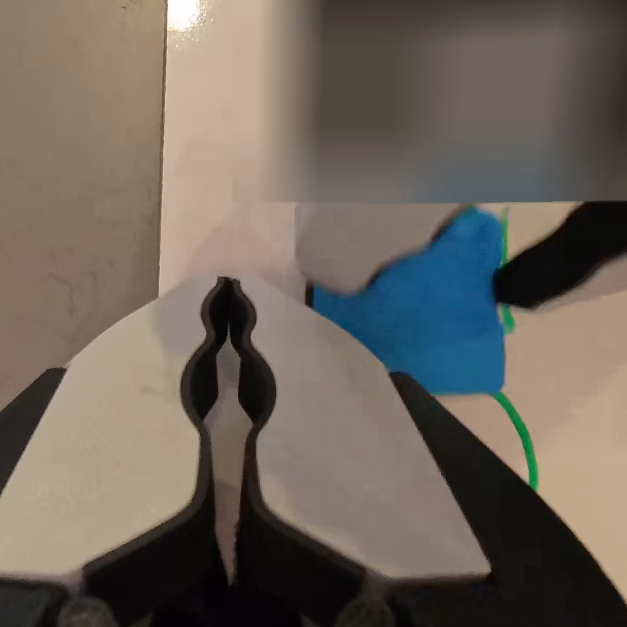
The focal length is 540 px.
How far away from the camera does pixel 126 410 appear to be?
0.081m

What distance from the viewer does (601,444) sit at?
0.623ft

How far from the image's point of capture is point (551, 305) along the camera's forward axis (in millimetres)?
138

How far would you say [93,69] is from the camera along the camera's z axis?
13.9 centimetres

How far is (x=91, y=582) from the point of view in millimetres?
58

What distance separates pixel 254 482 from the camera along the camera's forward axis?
73 mm

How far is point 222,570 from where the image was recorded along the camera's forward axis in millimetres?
133

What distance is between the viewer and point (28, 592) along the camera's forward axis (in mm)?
56

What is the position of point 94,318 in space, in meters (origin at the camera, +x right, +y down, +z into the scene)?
(-0.058, 0.002, 0.130)

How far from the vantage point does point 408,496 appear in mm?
75
